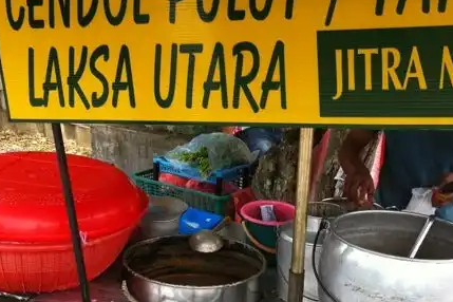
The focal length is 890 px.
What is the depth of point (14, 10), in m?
2.085
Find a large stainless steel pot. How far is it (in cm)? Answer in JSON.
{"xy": [399, 287], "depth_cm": 202.4}
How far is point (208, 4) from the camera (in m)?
1.904
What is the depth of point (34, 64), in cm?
210.6
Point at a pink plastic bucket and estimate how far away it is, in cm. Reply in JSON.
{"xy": [265, 228], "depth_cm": 272.7}
